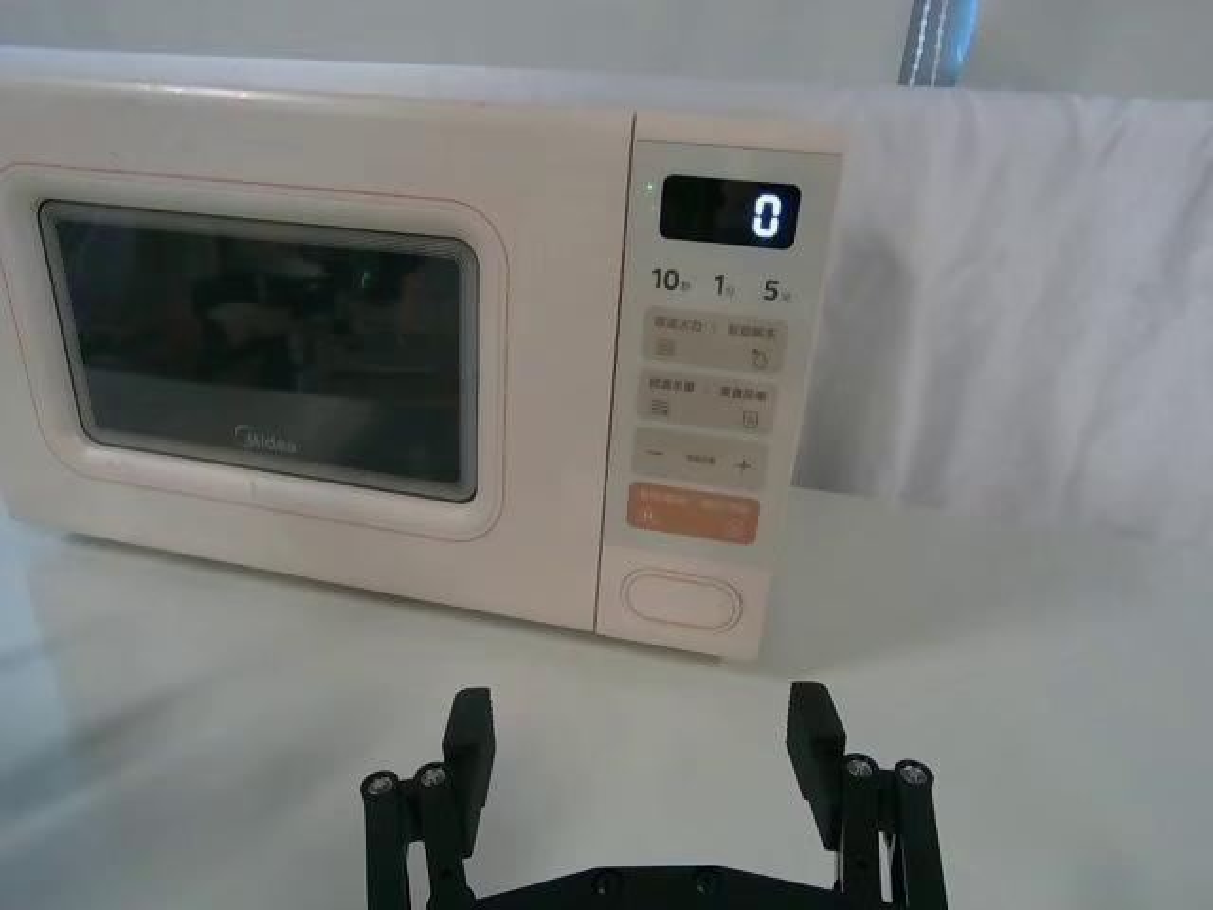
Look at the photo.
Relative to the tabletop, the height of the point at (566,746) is 0.000 metres.
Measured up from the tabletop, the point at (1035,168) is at 0.247 metres.
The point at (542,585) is 0.037 metres above the tabletop.
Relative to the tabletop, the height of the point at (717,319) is 0.177 metres.
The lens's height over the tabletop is 0.242 metres.
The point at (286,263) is 0.178 metres above the tabletop.
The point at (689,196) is 0.223 metres above the tabletop.
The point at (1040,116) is 0.282 metres above the tabletop.
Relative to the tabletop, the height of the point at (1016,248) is 0.190 metres.
